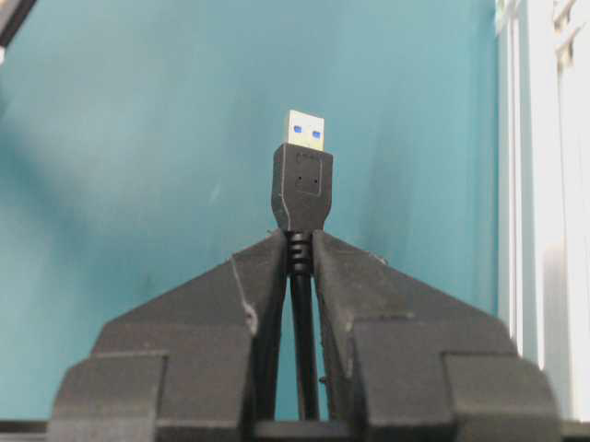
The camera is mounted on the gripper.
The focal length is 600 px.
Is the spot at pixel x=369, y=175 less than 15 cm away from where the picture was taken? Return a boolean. false
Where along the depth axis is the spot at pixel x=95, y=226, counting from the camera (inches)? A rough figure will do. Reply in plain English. Measured from the camera, the spot at pixel x=95, y=226 is 8 in away.
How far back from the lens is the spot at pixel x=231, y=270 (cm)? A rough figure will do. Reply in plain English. The spot at pixel x=231, y=270 sits 11 cm from the camera.
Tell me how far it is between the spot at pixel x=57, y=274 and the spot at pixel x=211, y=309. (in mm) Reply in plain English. In the real scene, the spot at pixel x=57, y=274 and the spot at pixel x=211, y=309 are separated by 140 mm, point to point.
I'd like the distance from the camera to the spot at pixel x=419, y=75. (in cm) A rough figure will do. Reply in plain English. From where the picture was taken, the spot at pixel x=419, y=75 is about 27 cm away.
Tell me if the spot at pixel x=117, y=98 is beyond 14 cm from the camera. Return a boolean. true
